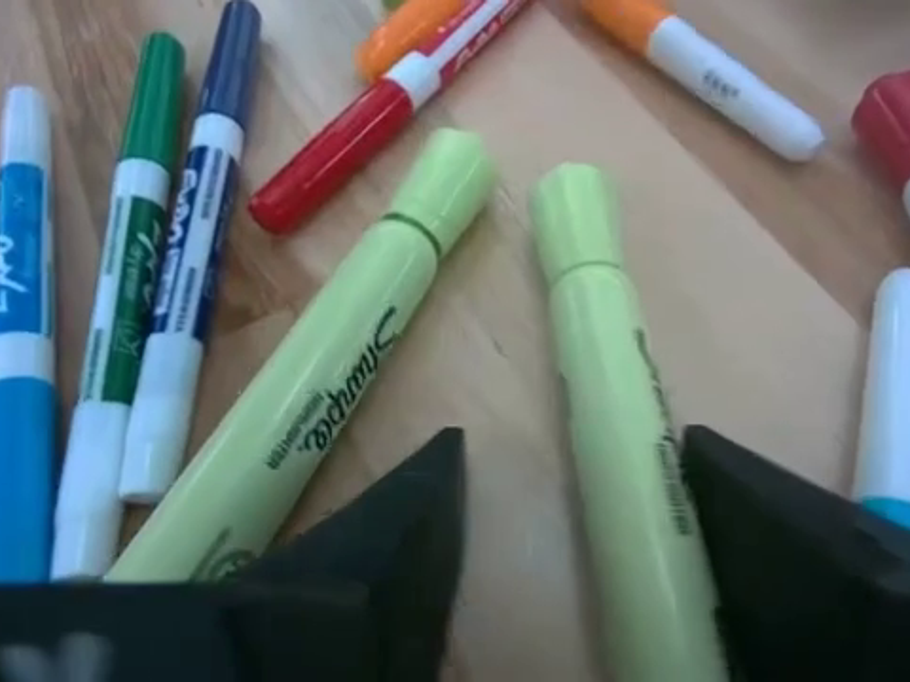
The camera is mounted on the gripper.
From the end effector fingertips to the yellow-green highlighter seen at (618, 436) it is 2 cm.
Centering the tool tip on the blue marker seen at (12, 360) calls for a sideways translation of 10 cm to the left.
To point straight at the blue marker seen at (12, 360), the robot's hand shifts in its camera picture up.
